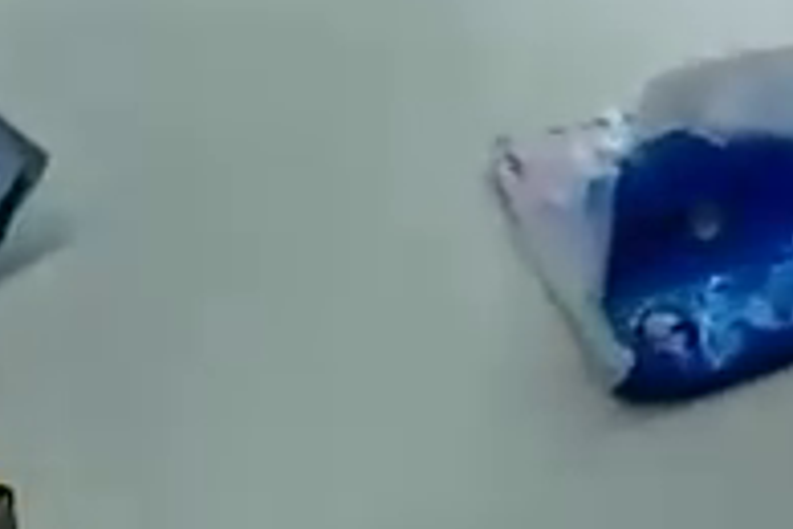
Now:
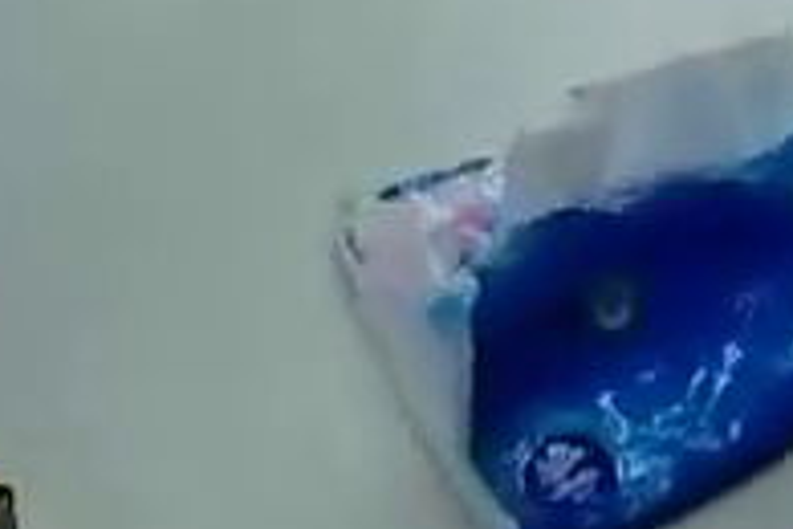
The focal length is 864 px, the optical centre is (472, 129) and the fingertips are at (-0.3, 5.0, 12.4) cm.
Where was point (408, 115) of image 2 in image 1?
[540, 86]
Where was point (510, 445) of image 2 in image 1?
[626, 304]
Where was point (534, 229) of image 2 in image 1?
[657, 145]
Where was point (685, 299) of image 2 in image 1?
[759, 225]
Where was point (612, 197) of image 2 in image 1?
[711, 133]
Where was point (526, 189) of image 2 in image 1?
[655, 117]
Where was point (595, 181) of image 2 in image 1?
[697, 122]
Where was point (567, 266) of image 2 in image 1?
[676, 183]
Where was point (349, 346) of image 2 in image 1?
[496, 232]
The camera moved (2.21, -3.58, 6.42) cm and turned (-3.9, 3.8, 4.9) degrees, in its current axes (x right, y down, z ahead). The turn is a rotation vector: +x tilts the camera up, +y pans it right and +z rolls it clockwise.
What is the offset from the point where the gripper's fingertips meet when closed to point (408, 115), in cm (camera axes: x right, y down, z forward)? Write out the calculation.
Same point in image 1: (540, 86)
Lens distortion: small
Corrected for the turn = (540, 86) rotated by (3.9, -3.8, -4.9) degrees = (476, 24)
Parallax in y = 24 - 115 = -91 px
Pixels from centre = 24 - 129 = -105 px
Depth = (focal length · move down - pixels from centre · move ahead) / parallax = (864 · (-3.58) - (-105) · 6.42) / (-91) = (-3093.12 - (-674.1)) / (-91) = -2419.02 / (-91) = 26.6 cm
Right of the camera = (x - centre x) · depth / focal length = (408 - 472) · 26.6 / 864 = -2.0 cm
Down from the camera = (y - centre y) · depth / focal length = (115 - 129) · 26.6 / 864 = -0.4 cm
Offset = (right, down, depth) - fingertips = (-2.0, -0.4, 26.6) - (-0.3, 5.0, 12.4) = (-1.7, -5.4, 14.2) cm
Would closing now pinch that exact spot? no
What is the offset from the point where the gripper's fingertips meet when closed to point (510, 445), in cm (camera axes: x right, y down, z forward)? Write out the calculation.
Same point in image 1: (626, 304)
Lens distortion: small
Corrected for the turn = (626, 304) rotated by (3.9, -3.8, -4.9) degrees = (578, 231)
Parallax in y = 231 - 445 = -214 px
Pixels from centre = 231 - 129 = 102 px
Depth = (focal length · move down - pixels from centre · move ahead) / parallax = (864 · (-3.58) - 102 · 6.42) / (-214) = (-3093.12 - 654.84) / (-214) = -3747.96 / (-214) = 17.5 cm
Right of the camera ≈ 0.8 cm
Down from the camera ≈ 6.7 cm
Offset = (right, down, depth) - fingertips = (0.8, 6.7, 17.5) - (-0.3, 5.0, 12.4) = (1.1, 1.7, 5.1) cm
Would closing now pinch that exact spot? no
